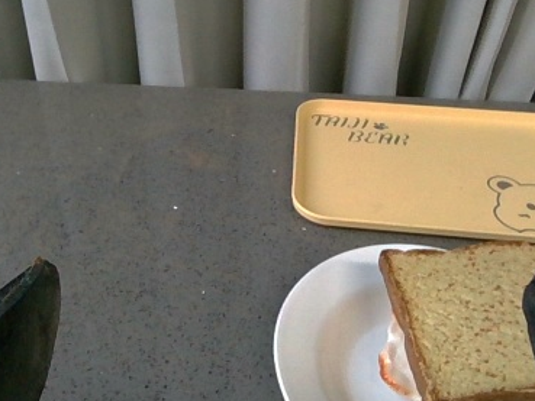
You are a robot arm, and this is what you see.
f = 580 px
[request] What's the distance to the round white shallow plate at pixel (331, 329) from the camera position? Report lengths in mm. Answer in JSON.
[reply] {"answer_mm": 383}
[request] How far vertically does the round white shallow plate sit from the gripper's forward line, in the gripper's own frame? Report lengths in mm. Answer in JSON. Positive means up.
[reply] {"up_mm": -219}
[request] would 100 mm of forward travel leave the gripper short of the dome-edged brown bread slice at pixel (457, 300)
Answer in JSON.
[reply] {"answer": true}
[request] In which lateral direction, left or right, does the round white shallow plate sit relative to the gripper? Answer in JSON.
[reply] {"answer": "right"}
